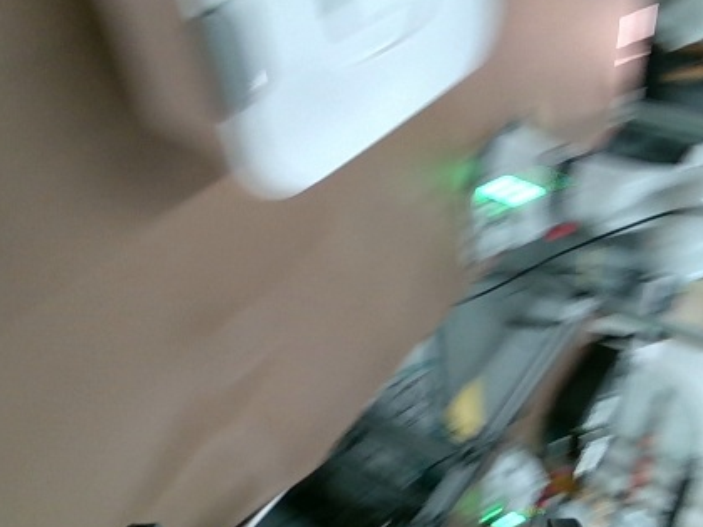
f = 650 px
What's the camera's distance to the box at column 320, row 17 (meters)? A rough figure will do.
0.48 m.
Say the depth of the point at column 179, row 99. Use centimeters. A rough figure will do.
49 cm.
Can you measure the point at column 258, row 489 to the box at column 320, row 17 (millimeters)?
621 mm.
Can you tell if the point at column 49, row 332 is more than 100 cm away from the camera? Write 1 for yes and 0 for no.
0
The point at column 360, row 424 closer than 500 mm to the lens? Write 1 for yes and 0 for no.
0
